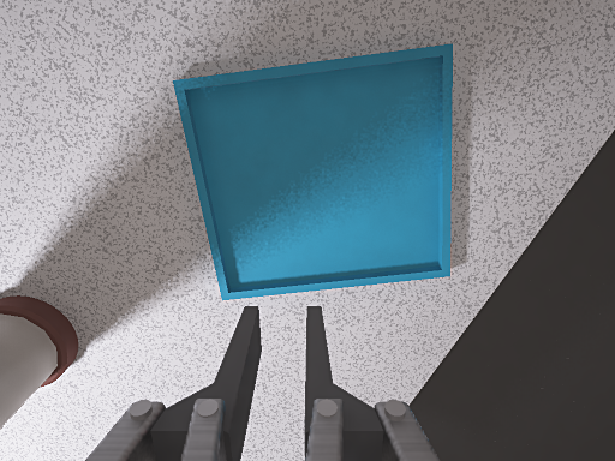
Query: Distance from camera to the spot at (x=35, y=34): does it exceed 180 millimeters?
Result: Yes
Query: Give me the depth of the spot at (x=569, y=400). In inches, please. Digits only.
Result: 58.1
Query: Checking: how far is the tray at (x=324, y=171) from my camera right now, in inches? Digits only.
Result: 11.3
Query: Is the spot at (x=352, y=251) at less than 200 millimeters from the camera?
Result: No
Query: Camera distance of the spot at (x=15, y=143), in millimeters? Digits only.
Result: 284
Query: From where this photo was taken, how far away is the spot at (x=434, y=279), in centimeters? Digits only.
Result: 32.3
